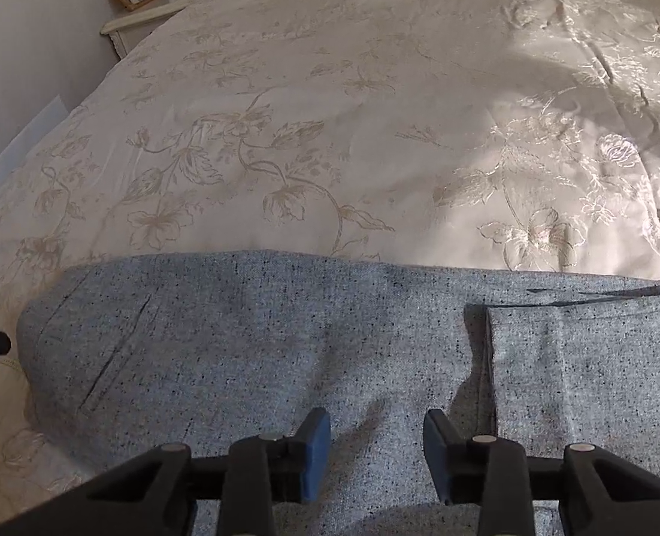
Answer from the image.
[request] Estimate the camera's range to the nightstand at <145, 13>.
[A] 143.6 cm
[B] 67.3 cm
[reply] A
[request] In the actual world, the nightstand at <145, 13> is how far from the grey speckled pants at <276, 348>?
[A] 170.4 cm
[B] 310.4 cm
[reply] A
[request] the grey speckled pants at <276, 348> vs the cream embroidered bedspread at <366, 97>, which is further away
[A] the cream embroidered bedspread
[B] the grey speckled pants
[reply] A
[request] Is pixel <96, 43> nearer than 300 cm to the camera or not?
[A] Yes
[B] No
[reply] A
